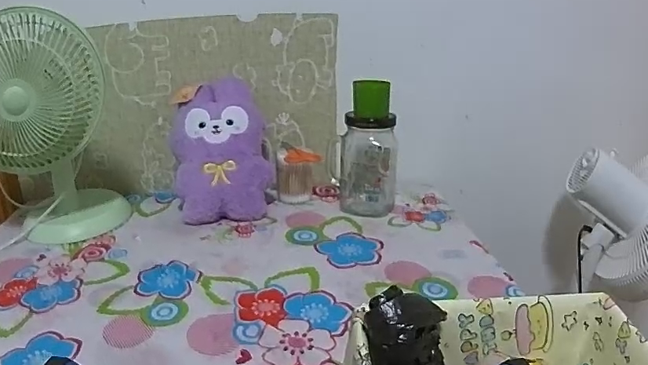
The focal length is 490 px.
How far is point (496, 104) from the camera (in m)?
0.762
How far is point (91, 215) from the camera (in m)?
0.651
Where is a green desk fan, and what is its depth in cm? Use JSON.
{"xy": [26, 71], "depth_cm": 49.0}
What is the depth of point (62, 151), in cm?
55.9
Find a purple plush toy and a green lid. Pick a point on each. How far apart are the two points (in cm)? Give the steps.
Purple plush toy: at (218, 131), depth ~ 66.3 cm
Green lid: at (370, 96), depth ~ 62.1 cm
Offset across the image ~ 21.1 cm
Depth offset = 66.3 - 62.1 = 4.2 cm
Distance = sqrt(offset across the image**2 + depth offset**2) = sqrt(21.1**2 + 4.2**2) = 21.5 cm
